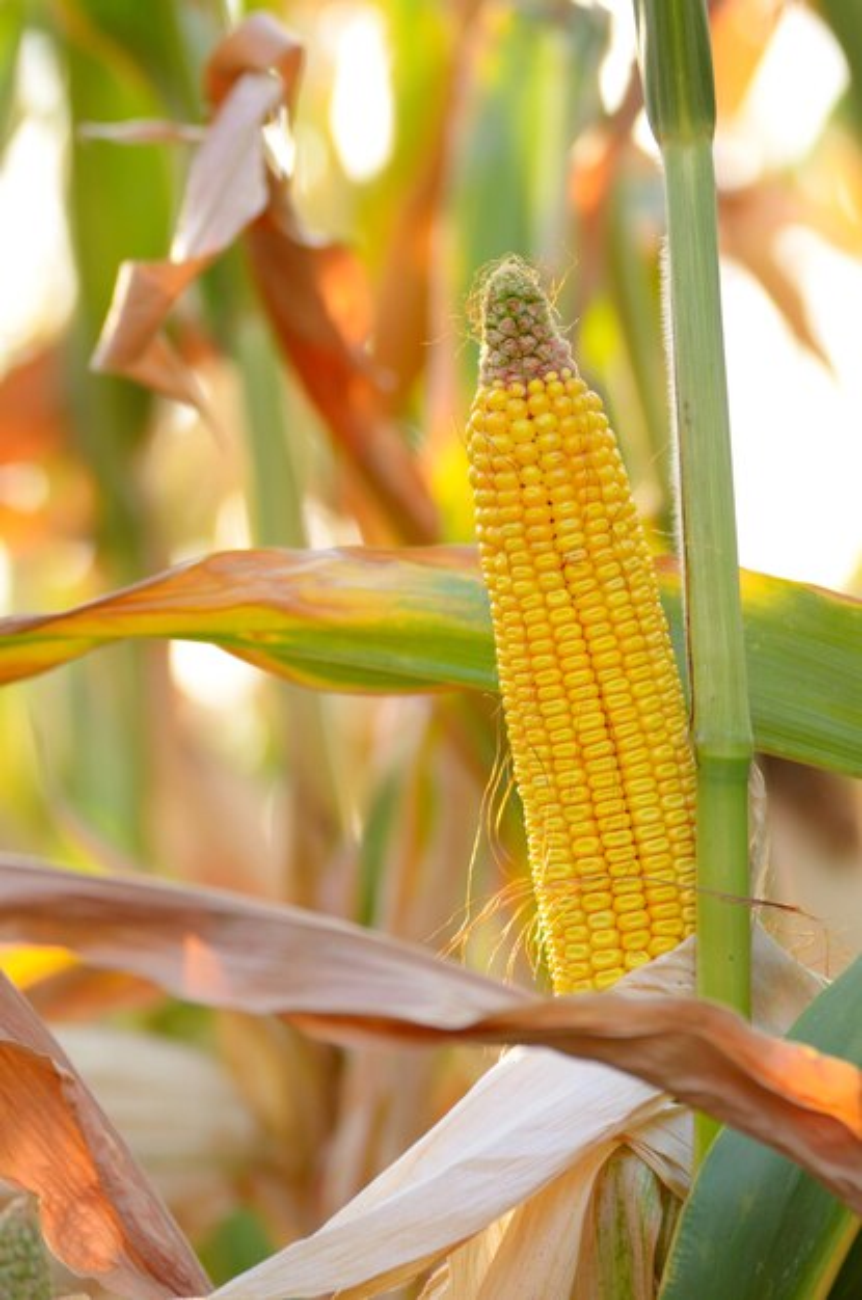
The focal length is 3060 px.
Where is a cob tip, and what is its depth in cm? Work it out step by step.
Position in the image: (518, 327)
Edges: (503, 260), (530, 378)
Apparent size = √((530 − 503)² + (378 − 260)²) = 121 px
Real size ≈ 3.1 cm
Distance = focal length × real size / apparent size = 3060 × 3.1 / 121 = 78.4 cm
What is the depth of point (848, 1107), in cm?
68.1
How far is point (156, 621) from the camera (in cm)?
90.4
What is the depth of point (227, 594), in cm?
90.0
